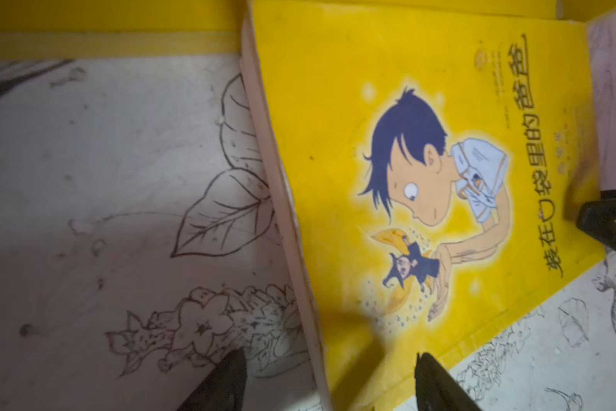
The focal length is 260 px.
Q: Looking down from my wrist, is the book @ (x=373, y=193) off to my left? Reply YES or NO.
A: NO
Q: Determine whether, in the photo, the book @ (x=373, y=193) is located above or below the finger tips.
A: above
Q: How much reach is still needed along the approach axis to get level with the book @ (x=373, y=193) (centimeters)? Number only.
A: 3.3
